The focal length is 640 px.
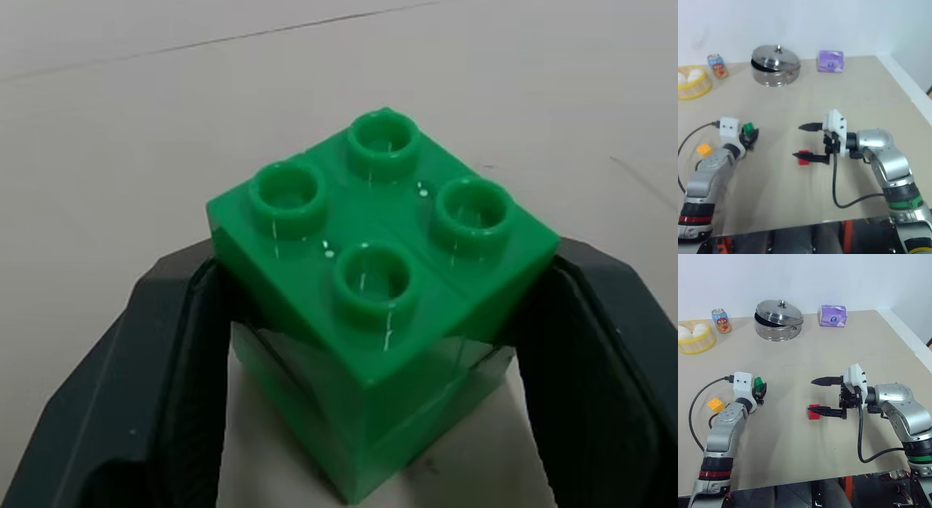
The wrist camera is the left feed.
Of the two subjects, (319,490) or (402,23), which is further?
(402,23)

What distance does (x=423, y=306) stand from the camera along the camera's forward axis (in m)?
0.074

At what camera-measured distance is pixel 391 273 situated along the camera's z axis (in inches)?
3.00

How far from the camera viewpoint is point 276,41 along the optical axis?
16.2 cm

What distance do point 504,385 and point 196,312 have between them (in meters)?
0.054

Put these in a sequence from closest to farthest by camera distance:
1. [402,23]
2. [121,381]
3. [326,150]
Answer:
[121,381], [326,150], [402,23]

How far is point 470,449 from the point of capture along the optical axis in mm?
99

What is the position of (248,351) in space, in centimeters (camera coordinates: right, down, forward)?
(-1.3, 1.4, 9.5)

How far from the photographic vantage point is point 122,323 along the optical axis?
7.2 centimetres

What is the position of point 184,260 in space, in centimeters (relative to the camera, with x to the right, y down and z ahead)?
(-2.1, 0.1, 8.7)

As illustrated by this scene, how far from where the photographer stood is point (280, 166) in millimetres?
82

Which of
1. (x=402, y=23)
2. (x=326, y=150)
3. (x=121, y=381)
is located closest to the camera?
(x=121, y=381)

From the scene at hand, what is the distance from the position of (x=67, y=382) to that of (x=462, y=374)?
51mm

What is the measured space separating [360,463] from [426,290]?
0.026m

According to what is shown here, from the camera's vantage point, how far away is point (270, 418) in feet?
0.331

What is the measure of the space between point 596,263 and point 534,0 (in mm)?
120

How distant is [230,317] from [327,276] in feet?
0.076

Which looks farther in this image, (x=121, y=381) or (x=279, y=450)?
(x=279, y=450)

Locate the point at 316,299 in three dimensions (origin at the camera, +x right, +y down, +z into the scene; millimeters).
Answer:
(-3, 5, 74)

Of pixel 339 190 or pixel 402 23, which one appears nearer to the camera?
pixel 339 190

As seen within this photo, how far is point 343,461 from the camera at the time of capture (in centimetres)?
8.7

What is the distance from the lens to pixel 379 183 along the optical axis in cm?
8.5
